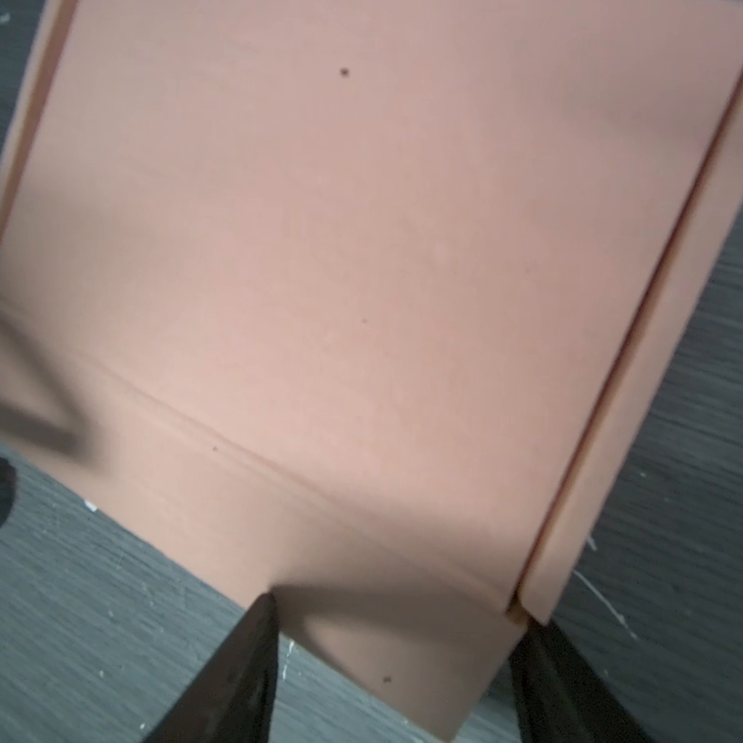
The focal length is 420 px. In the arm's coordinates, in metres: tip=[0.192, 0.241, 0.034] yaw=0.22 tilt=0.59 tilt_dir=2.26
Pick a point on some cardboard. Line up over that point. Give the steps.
Cardboard: pixel (353, 233)
Where the gripper would land: (389, 613)
Error right in the image ~ -0.002 m
Error up in the image ~ 0.075 m
Image right, in the arm's axes = (cos(yaw), sin(yaw)) = (cos(0.22), sin(0.22)) = (0.976, 0.218)
Image up, in the arm's axes = (-sin(yaw), cos(yaw)) = (-0.218, 0.976)
Move = error right * image right + error up * image up = -0.002 * (0.976, 0.218) + 0.075 * (-0.218, 0.976) = (-0.018, 0.073) m
Goal = tip + move = (0.192, 0.241) + (-0.018, 0.073) = (0.174, 0.314) m
Distance to move = sqrt((-0.018)**2 + 0.073**2) = 0.075 m
Already lined up (within 0.02 m)? 0.075 >= 0.02, so no
